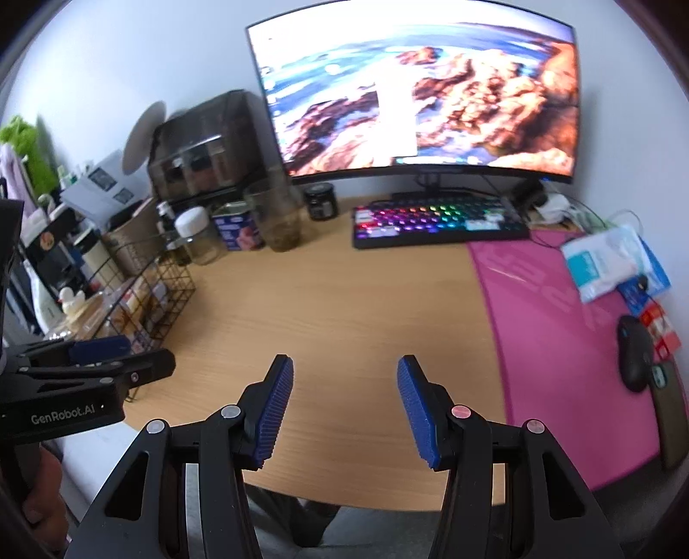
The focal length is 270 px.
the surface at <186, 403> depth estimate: 26.3 centimeters
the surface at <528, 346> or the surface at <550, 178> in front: the surface at <528, 346>
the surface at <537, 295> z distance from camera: 28.9 centimeters
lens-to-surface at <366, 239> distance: 42.3 centimeters
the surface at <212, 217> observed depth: 46.5 centimeters
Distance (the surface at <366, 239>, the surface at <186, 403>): 35.7 centimeters
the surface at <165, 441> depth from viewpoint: 5.3 centimeters
